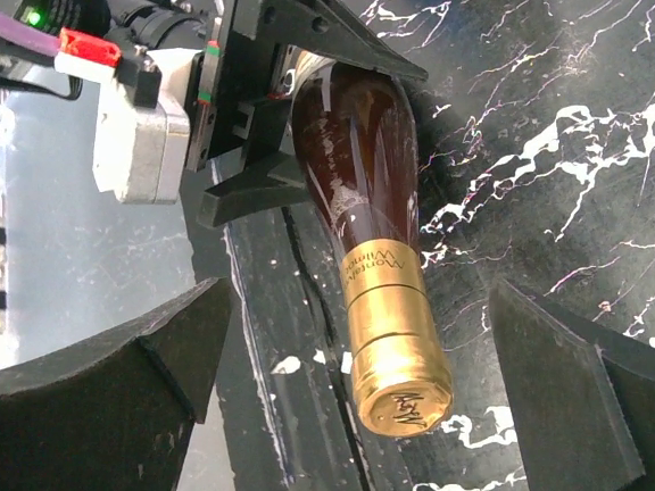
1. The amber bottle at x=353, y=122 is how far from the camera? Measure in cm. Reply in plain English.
The amber bottle at x=353, y=122 lies at roughly 24 centimeters from the camera.
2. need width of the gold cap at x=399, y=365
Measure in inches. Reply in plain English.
The gold cap at x=399, y=365 is roughly 1 inch across.
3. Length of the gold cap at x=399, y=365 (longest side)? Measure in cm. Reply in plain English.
The real-world length of the gold cap at x=399, y=365 comes to approximately 7 centimeters.
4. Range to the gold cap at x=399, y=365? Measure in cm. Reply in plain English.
Relative to the camera, the gold cap at x=399, y=365 sits at a depth of 13 centimeters.
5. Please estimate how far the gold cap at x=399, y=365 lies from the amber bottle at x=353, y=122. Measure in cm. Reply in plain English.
The Euclidean distance from the gold cap at x=399, y=365 to the amber bottle at x=353, y=122 measures 14 centimeters.
